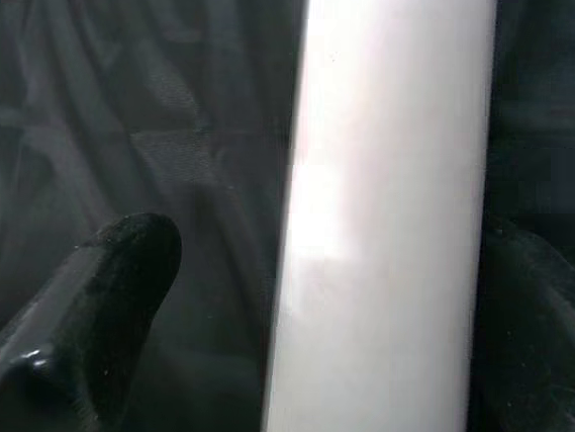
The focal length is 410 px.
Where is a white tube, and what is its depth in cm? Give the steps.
Pixel: (377, 287)
Endpoints: (290, 190), (481, 204)
Apparent span = √((481 - 290)² + (204 - 190)²) = 192 px
Real span ≈ 3.6 cm
Distance from the camera = focal length · real span / apparent span = 410 · 3.6 / 192 = 7.7 cm
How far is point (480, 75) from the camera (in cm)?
8.0
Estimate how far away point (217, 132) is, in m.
0.126
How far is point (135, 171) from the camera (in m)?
0.143
